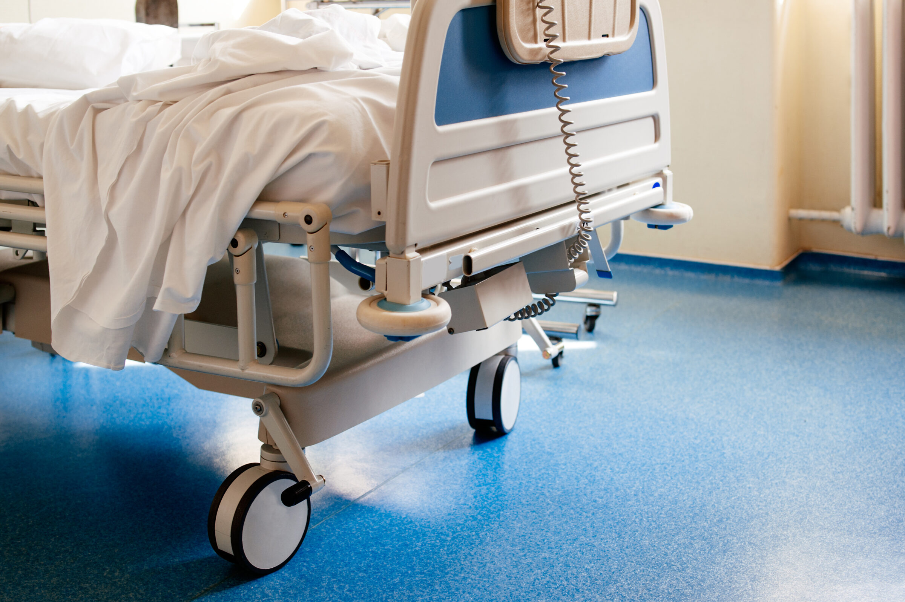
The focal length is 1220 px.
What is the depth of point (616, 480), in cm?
188.8
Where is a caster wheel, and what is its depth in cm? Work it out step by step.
Position in the image: (257, 520)
Endpoints: (246, 464), (267, 573)
Apparent size = √((267 − 246)² + (573 − 464)²) = 111 px
True size ≈ 14.5 cm
Distance = focal length × true size / apparent size = 1220 × 14.5 / 111 = 159.4 cm
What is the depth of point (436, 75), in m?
1.41
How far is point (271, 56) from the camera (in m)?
1.55
